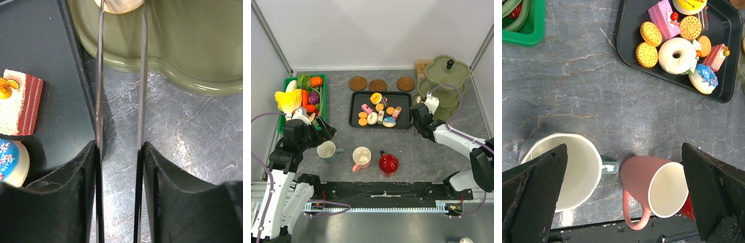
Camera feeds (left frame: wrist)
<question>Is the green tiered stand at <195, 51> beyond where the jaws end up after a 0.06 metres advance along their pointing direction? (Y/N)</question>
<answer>Y.</answer>
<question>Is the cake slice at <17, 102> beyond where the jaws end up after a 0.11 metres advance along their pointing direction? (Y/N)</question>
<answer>N.</answer>
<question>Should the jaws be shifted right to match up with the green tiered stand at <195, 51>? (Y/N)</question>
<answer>Y.</answer>
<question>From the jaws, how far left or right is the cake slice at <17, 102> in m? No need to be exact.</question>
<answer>Left 0.10 metres.</answer>
